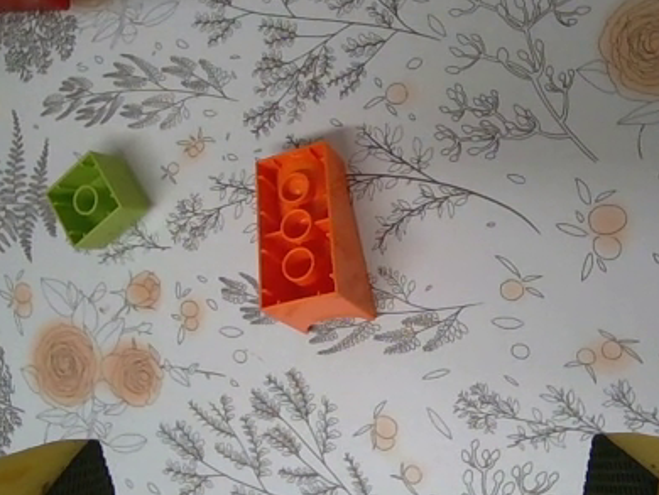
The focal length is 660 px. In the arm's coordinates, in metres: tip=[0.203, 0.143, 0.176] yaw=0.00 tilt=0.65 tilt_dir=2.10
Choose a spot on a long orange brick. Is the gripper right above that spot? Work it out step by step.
Long orange brick: at (311, 233)
Spot straight below the gripper: (504, 353)
Error right in the image ≈ -0.064 m
Error up in the image ≈ 0.045 m
Image right, in the arm's axes = (cos(yaw), sin(yaw)) = (cos(0.00), sin(0.00)) = (1.000, 0.000)
Image up, in the arm's axes = (-sin(yaw), cos(yaw)) = (0.000, 1.000)
Move = error right · image right + error up · image up = -0.064 · (1.000, 0.000) + 0.045 · (0.000, 1.000) = (-0.064, 0.045) m
New position = tip + move = (0.203, 0.143) + (-0.064, 0.045) = (0.139, 0.188) m
Distance to move = √((-0.064)² + 0.045²) = 0.078 m
Lined up (within 0.02 m)? 0.078 ≥ 0.02, so no
